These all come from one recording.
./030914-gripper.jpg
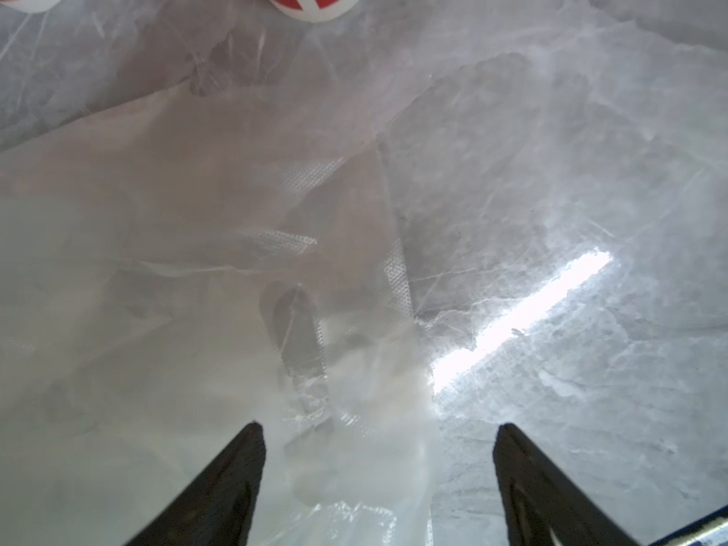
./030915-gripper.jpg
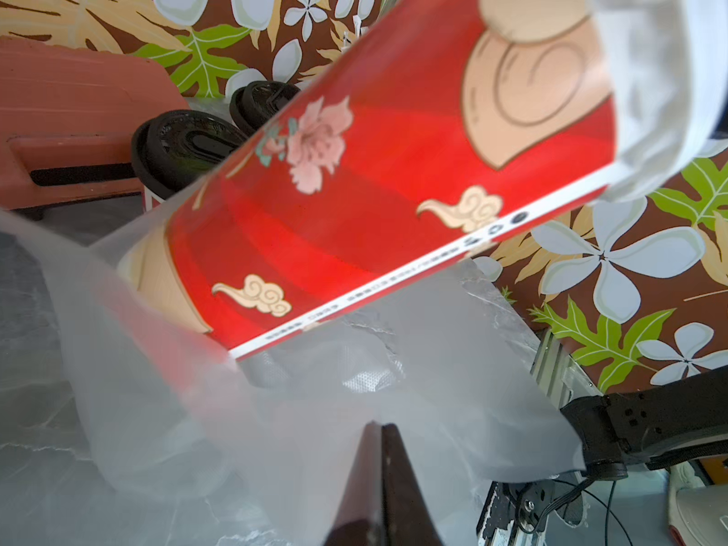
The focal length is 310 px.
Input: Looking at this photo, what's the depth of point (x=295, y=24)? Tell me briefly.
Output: The depth is 0.565 metres.
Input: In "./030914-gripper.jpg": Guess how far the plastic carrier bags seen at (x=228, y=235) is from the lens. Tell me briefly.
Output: Roughly 0.165 metres from the viewpoint.
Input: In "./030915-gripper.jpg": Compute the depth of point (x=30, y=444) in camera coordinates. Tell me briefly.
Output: I'd estimate 0.238 metres.
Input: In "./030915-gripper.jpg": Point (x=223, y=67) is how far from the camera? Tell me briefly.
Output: I'd say 0.538 metres.
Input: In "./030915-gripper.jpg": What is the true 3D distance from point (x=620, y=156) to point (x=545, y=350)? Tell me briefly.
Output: 0.704 metres or so.
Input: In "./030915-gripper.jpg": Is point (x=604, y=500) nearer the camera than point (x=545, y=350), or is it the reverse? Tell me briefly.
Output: Point (x=604, y=500) is nearer the lens.
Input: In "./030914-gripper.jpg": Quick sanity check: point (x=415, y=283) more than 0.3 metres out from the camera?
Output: Nope
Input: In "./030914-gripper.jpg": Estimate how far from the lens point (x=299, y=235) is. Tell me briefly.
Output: I'd say 0.159 metres.
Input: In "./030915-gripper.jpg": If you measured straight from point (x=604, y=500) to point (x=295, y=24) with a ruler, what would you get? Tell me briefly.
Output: The distance is about 0.953 metres.
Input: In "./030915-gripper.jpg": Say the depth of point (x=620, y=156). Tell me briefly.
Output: Point (x=620, y=156) sits about 0.061 metres away.
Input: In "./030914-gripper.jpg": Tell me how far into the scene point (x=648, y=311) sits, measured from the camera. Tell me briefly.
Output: Depth: 0.137 metres.
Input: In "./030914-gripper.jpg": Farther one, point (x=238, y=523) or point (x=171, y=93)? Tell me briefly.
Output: Point (x=171, y=93) sits farther back.
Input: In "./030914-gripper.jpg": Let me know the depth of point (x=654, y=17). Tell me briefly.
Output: Around 0.117 metres.
